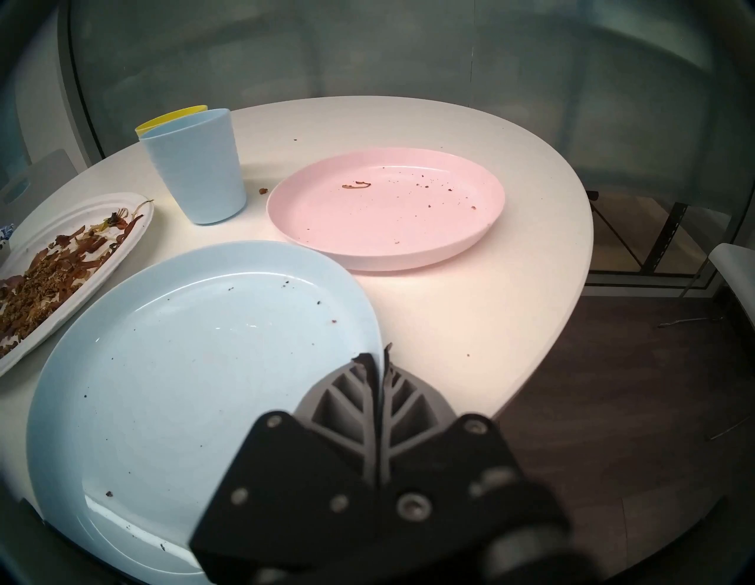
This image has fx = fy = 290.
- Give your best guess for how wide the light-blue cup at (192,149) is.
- approx. 0.063 m
